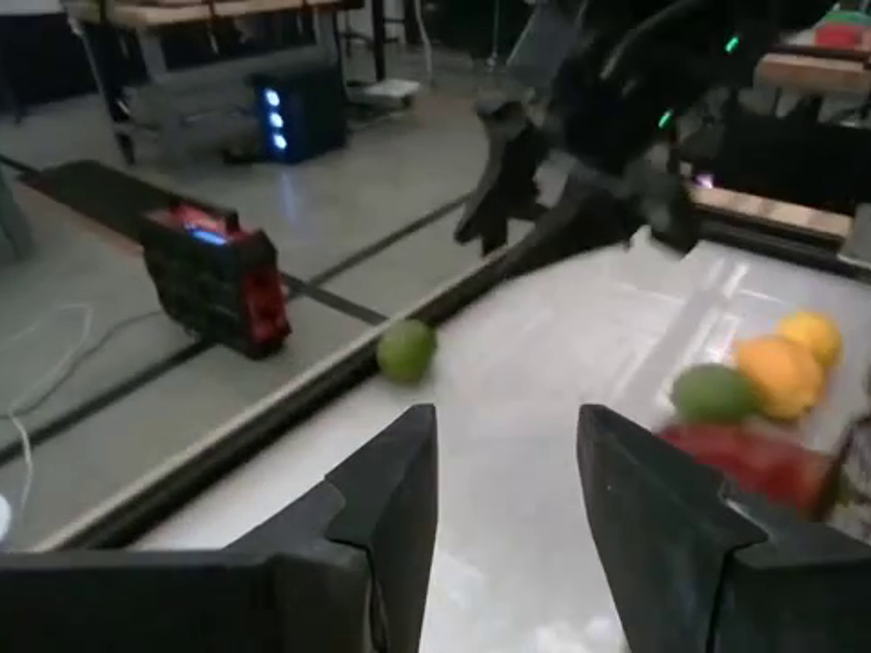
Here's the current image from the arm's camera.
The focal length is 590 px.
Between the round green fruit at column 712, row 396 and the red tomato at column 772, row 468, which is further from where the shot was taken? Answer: the round green fruit
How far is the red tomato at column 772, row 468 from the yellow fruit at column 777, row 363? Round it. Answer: 4 in
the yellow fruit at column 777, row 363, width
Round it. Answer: 2 in
